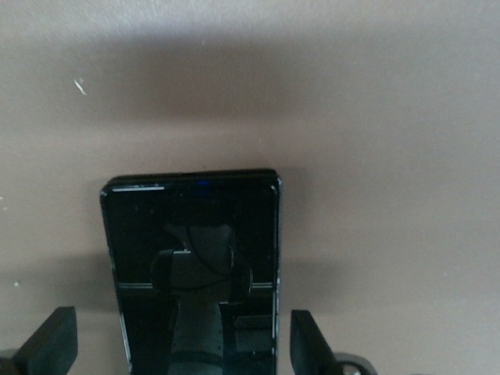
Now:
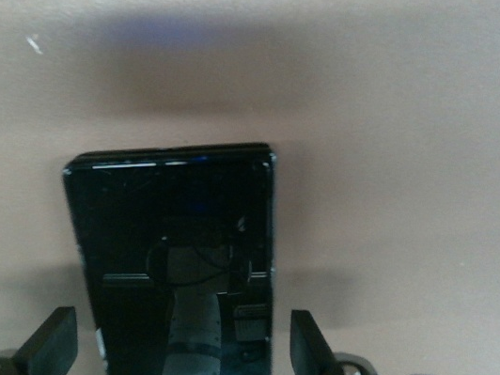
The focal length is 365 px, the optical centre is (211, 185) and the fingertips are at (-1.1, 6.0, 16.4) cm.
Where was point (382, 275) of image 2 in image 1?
[377, 264]
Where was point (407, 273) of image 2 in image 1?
[400, 261]
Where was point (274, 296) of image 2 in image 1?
[278, 300]
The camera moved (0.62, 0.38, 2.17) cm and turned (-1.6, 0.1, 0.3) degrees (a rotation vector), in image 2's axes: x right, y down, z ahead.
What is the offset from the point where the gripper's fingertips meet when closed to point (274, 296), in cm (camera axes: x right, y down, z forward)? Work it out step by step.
Match in image 1: (278, 300)
Lens distortion: small
Corrected for the turn = (278, 300) rotated by (1.6, -0.1, -0.3) degrees = (277, 289)
Shift in y = 289 - 296 = -7 px, too small to triangulate
Depth by eye ≈ 15.4 cm
Right of the camera = (x - centre x) · depth / focal length = (274 - 211) · 15.4 / 365 = 2.7 cm
Down from the camera = (y - centre y) · depth / focal length = (296 - 185) · 15.4 / 365 = 4.7 cm
Offset = (right, down, depth) - fingertips = (2.7, 4.7, 15.4) - (-1.1, 6.0, 16.4) = (3.8, -1.3, -1.0) cm
Between the fingers? maybe
